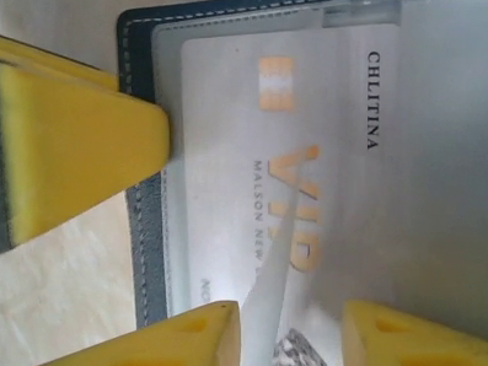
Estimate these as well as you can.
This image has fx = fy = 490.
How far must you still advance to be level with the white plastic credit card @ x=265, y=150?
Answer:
1.0 in forward.
